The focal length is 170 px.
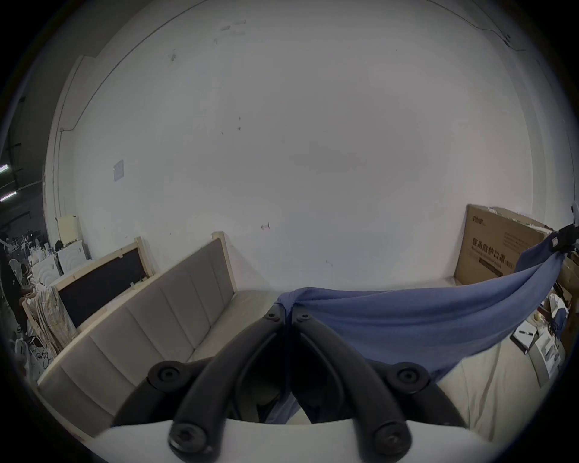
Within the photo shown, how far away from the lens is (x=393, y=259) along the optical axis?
2.771 feet

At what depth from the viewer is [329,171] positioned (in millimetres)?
775

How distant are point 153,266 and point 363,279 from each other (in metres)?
1.619

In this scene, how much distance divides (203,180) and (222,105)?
0.453 m

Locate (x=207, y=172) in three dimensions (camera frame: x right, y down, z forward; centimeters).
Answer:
(-46.5, -33.7, 85.9)

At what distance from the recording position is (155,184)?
931 mm

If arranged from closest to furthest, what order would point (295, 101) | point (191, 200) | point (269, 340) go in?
point (269, 340) < point (295, 101) < point (191, 200)

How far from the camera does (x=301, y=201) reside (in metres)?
0.837

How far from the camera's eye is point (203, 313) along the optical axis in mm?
662

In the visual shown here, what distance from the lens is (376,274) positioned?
2.898 feet

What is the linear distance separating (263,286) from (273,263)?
17.7 cm

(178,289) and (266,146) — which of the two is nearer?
(178,289)

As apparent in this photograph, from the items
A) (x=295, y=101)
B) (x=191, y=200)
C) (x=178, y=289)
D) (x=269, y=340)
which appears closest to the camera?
(x=269, y=340)

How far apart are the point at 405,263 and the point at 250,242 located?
90.4cm

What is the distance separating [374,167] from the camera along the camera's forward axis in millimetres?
733

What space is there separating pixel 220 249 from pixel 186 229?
32.1 centimetres

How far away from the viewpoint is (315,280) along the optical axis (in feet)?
3.112

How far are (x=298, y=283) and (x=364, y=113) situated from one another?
98.8 cm

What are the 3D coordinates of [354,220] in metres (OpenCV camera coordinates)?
(0.324, -0.059, 0.824)

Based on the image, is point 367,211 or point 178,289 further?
point 367,211

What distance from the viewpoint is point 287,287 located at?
0.988 m

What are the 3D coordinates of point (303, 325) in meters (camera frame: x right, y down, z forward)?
(0.007, 0.049, 0.081)

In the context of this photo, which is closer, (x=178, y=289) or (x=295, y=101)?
(x=178, y=289)
